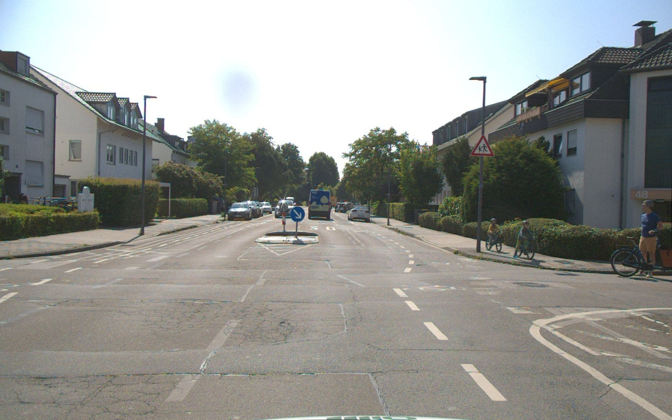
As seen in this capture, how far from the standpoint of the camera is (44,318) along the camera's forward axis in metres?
7.29

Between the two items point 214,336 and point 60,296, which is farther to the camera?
point 60,296

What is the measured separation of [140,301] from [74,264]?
20.4 feet

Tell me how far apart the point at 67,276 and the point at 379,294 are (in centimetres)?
648

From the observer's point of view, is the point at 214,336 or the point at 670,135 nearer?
the point at 214,336

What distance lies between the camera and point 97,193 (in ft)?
95.3

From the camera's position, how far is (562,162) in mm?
29486

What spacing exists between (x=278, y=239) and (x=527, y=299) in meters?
13.4

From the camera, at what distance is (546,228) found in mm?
18526

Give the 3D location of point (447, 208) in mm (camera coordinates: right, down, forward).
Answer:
(6584, 119, 35272)

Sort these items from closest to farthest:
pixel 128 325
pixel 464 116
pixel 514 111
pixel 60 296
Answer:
pixel 128 325
pixel 60 296
pixel 514 111
pixel 464 116

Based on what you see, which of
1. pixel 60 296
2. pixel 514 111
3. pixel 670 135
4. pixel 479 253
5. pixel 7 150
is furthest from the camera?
pixel 514 111

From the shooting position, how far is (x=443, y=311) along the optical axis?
8.10 meters

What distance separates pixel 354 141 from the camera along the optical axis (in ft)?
229

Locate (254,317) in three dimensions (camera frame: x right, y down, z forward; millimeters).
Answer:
(-1170, 1421, 7595)

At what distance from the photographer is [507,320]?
764cm

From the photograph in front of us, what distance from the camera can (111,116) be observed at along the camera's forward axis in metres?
45.1

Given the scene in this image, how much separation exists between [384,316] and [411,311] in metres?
0.53

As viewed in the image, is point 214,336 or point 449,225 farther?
point 449,225

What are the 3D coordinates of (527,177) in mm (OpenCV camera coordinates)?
(8674, -1271, 26277)

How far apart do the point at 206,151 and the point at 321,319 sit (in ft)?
203

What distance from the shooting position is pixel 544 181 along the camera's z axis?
26.2 m

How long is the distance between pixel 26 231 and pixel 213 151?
155 ft
